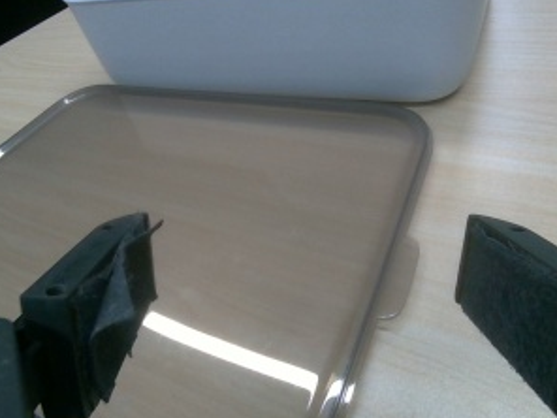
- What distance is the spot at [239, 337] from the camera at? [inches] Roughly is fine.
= 7
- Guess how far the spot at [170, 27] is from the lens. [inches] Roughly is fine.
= 11
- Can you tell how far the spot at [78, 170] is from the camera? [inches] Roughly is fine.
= 11
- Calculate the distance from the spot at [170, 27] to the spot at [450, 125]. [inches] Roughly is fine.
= 8
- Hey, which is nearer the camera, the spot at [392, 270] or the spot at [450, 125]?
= spot at [392, 270]
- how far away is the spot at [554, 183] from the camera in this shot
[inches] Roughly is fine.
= 8
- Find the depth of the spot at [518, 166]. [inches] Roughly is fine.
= 8
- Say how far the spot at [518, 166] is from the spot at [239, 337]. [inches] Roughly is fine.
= 6
